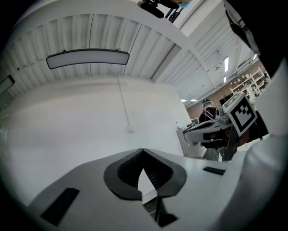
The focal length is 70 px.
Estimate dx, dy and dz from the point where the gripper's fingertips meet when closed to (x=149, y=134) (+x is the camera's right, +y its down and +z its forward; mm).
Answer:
(102, 265, 1007)

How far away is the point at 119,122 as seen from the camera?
989 mm

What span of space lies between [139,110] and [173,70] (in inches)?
65.23

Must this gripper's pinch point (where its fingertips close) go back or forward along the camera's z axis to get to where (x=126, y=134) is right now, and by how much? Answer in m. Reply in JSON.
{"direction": "forward", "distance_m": 0.856}

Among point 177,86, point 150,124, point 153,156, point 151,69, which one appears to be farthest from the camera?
point 177,86

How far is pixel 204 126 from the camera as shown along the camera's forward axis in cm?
16.0

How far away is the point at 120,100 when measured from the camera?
1.136 metres

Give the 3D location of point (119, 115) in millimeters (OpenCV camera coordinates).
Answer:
(-355, 0, 1033)

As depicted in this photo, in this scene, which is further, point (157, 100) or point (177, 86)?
point (177, 86)

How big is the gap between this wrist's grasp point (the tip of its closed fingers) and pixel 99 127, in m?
0.954

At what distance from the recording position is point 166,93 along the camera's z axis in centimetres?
182.9

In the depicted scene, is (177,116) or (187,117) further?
(187,117)

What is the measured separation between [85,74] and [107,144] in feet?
4.611

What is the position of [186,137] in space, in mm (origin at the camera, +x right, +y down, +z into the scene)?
(142, 70, 192)

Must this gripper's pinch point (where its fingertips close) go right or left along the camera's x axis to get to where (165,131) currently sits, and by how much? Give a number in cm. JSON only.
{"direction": "right", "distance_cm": 43.0}

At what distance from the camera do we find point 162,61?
1.382 metres

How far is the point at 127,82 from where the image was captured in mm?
1380

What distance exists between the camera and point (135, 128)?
1.058 meters

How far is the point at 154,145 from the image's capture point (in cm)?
107.4

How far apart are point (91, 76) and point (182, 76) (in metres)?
2.714

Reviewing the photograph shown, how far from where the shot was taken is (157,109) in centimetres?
143.5

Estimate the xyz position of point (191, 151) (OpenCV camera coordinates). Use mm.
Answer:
(1135, 835, 1293)

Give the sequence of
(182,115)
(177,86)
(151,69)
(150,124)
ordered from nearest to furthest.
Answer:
(150,124), (151,69), (182,115), (177,86)

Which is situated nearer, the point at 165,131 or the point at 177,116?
the point at 165,131

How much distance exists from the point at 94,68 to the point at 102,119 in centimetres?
103.8

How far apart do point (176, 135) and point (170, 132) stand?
0.175 m

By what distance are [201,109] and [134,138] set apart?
5.834 metres
